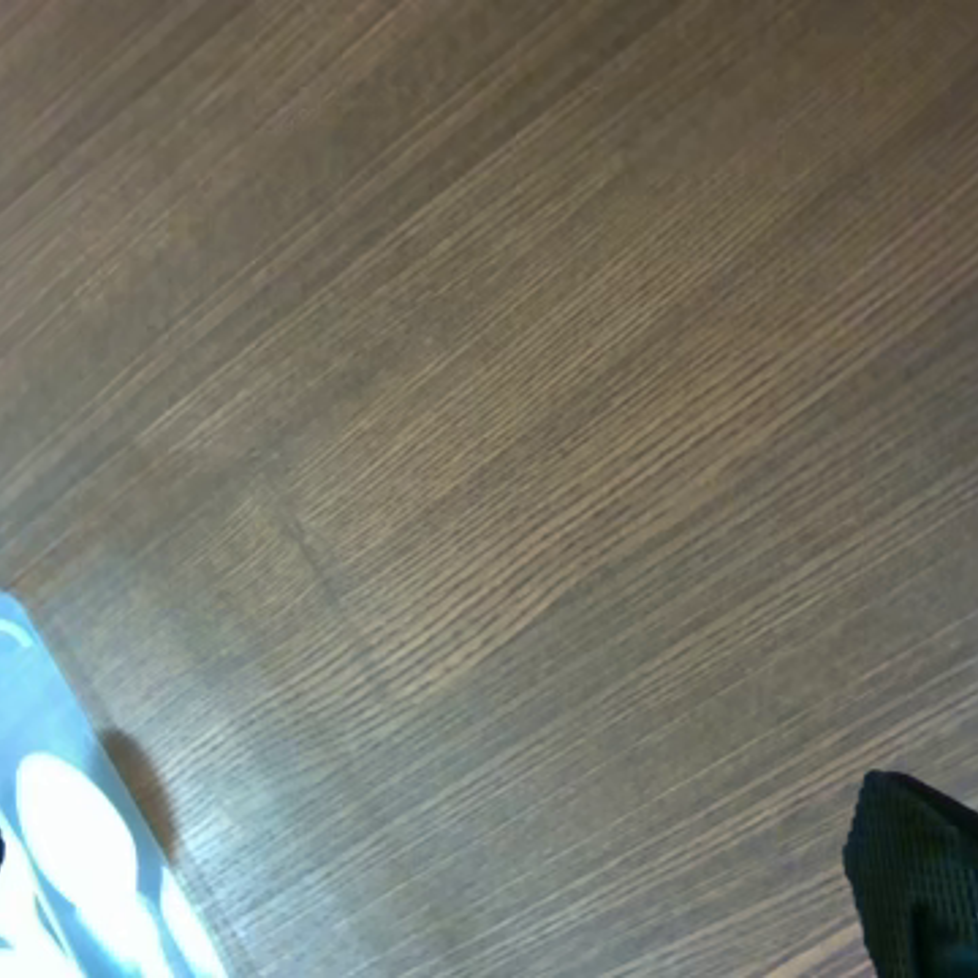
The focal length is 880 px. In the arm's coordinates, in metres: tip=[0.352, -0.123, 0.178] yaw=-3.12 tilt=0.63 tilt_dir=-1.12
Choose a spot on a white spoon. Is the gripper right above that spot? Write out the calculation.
White spoon: pixel (69, 819)
Spot straight below the gripper: (601, 680)
Offset right in the picture: about -0.185 m
Offset up in the picture: about -0.053 m
Picture right, in the arm's axes = (cos(yaw), sin(yaw)) = (cos(-3.12), sin(-3.12)) = (-1.000, -0.022)
Picture up, in the arm's axes = (-sin(yaw), cos(yaw)) = (0.022, -1.000)
Move = offset right * picture right + offset up * picture up = -0.185 * (-1.000, -0.022) + (-0.053) * (0.022, -1.000) = (0.184, 0.057) m
New position = tip + move = (0.352, -0.123) + (0.184, 0.057) = (0.536, -0.066) m
Length of the move = sqrt(0.184^2 + 0.057^2) = 0.193 m
Lined up (within 0.02 m)? 0.193 >= 0.02, so no
